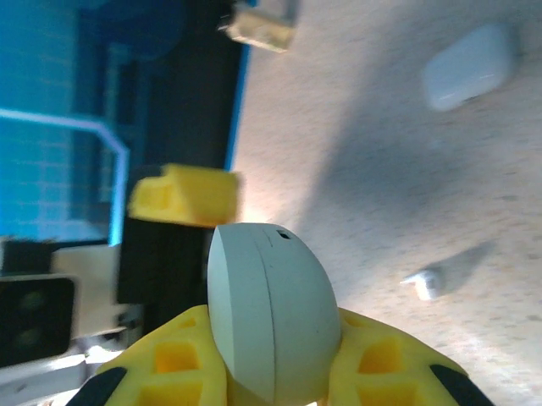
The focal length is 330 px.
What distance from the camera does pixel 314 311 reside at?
0.228 feet

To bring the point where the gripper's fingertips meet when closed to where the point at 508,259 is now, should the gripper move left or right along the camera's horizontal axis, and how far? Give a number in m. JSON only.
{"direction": "right", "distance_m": 0.151}

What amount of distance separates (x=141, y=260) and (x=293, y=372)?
0.147 meters

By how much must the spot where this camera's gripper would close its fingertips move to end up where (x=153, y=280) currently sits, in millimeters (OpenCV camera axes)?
(-70, 8, 97)

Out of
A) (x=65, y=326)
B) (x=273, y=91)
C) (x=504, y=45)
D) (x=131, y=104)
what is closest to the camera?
(x=65, y=326)

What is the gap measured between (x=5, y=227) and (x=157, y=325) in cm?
59.1

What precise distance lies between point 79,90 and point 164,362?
2.171ft

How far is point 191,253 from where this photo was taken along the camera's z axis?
7.78 inches

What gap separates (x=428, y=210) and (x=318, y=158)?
0.172 metres

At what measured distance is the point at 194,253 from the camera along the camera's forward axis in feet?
0.650

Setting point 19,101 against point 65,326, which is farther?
point 19,101

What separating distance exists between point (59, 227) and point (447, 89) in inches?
26.99

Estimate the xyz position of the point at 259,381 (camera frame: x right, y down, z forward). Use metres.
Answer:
(-0.002, 0.034, 0.063)

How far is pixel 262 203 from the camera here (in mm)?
547

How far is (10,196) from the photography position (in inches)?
23.30

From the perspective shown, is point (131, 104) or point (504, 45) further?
point (131, 104)

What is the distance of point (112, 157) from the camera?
645 millimetres

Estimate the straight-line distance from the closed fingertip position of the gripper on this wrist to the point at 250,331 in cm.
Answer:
3.2

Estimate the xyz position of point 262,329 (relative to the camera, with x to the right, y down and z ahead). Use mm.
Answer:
(-2, 24, 64)

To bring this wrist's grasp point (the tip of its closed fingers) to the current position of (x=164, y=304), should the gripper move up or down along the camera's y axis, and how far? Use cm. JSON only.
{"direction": "down", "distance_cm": 2.3}

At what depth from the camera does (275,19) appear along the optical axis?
0.468 m

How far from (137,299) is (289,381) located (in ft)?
0.485

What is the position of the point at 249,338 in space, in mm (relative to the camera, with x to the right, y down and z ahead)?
(-4, 25, 62)

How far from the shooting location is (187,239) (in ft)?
0.642

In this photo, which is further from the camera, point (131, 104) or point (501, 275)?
point (131, 104)

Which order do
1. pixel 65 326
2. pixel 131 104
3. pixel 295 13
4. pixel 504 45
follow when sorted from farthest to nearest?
1. pixel 131 104
2. pixel 295 13
3. pixel 504 45
4. pixel 65 326

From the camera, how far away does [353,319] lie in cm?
8.2
